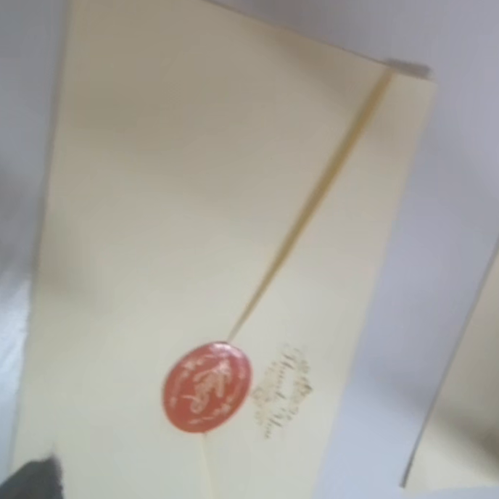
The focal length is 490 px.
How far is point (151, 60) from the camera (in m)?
0.126
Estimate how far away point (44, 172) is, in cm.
12.4
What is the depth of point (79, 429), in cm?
14.8
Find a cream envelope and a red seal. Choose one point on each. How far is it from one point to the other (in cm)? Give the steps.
Cream envelope: at (233, 143), depth ≈ 14.2 cm
Red seal: at (209, 379), depth ≈ 16.1 cm
Gap across the image ≈ 7.1 cm
Depth gap = 16.1 - 14.2 = 1.9 cm
Straight-line distance = √(gap across the image² + depth gap²) = √(7.1² + 1.9²) = 7.3 cm
